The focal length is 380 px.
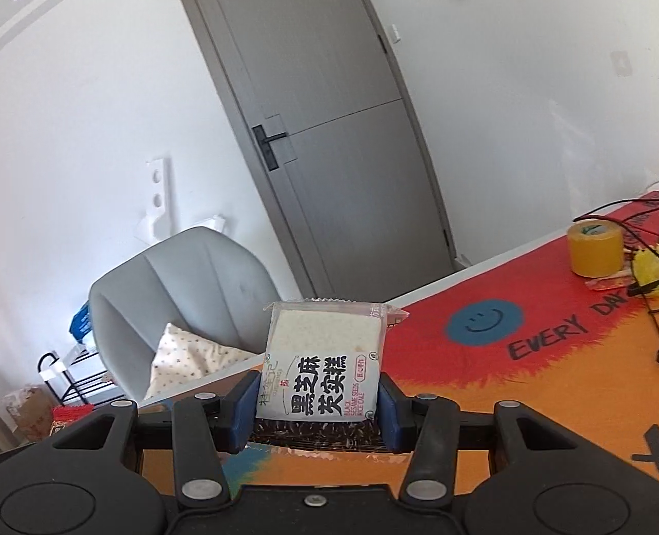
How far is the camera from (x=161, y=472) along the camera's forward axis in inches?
8.75

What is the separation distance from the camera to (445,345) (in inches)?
15.99

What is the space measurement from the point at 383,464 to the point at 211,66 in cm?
185.7

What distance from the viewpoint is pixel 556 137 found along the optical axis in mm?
869

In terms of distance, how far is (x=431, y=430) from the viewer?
7.8 centimetres

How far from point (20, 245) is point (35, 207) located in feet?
0.874

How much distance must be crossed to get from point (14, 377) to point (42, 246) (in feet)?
3.459

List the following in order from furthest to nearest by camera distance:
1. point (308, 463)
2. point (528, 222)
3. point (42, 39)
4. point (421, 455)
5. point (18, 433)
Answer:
point (18, 433) → point (42, 39) → point (528, 222) → point (308, 463) → point (421, 455)

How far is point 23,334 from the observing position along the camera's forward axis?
1.826 metres

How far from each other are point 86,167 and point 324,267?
1374 millimetres

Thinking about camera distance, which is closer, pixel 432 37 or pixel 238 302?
pixel 238 302

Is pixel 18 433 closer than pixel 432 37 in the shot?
No

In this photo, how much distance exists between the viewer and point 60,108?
151.7 centimetres

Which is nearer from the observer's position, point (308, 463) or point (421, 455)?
point (421, 455)

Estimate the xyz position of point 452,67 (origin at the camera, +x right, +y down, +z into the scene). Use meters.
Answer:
(0.465, -0.753, 1.249)

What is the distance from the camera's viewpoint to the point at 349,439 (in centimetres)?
11.7

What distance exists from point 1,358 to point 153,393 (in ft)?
7.159

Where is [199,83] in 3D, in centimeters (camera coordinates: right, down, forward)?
(-61.8, -89.8, 162.7)

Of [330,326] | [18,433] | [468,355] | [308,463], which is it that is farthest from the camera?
[18,433]

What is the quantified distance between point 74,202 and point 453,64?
1.896 meters

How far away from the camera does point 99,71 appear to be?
150.5 centimetres

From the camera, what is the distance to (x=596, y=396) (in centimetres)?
25.2

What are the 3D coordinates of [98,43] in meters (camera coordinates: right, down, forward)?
(-1.165, -1.179, 1.454)
